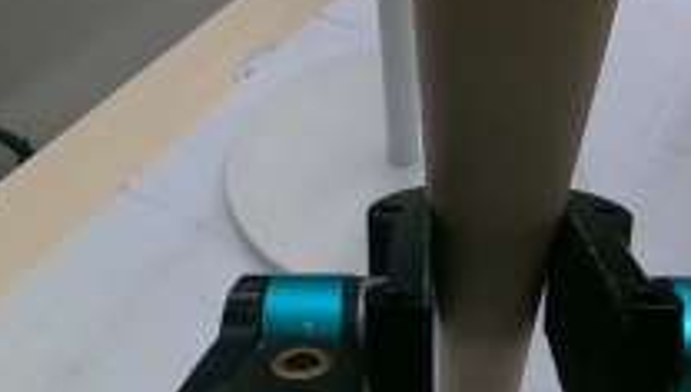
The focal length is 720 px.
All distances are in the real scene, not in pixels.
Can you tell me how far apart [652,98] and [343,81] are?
208 millimetres

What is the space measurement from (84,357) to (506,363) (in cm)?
29.5

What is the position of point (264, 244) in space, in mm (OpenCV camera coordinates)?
(-42, 26, 395)

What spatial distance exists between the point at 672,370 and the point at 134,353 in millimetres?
330

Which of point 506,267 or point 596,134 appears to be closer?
point 506,267

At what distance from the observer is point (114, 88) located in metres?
1.508

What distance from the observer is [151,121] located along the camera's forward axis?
505 mm

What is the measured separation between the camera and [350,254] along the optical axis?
38.6 cm

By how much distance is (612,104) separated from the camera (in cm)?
46.7

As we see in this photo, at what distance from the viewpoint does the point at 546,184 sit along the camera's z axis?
8.7 cm

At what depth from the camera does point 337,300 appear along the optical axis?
0.082 metres

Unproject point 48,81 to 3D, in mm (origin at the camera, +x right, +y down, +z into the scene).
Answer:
(-593, -230, 1530)

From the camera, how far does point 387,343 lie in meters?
0.077

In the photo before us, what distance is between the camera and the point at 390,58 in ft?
1.213

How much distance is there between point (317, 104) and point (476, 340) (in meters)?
0.364

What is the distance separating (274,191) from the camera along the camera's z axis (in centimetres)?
42.0

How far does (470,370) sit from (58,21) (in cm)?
172.4

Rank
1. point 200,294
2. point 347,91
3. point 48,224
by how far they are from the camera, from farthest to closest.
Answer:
point 347,91 > point 48,224 > point 200,294

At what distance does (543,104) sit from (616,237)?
2.3cm

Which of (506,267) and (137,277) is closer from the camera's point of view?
(506,267)

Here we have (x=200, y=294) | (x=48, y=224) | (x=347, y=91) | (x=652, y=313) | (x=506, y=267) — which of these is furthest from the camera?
(x=347, y=91)

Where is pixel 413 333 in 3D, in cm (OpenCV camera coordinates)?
(0.7, 1.5, 7.6)
